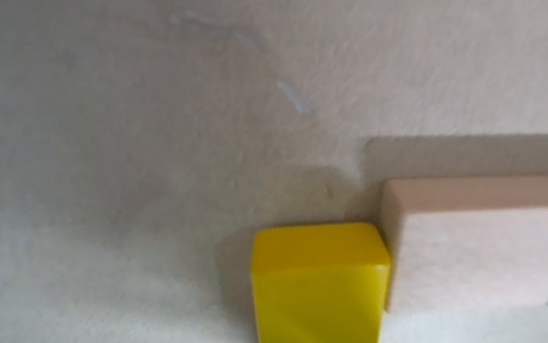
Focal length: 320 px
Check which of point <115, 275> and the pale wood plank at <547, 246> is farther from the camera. Point <115, 275>.
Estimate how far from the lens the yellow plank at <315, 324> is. Around 71 millimetres.
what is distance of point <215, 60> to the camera Around 67 millimetres.
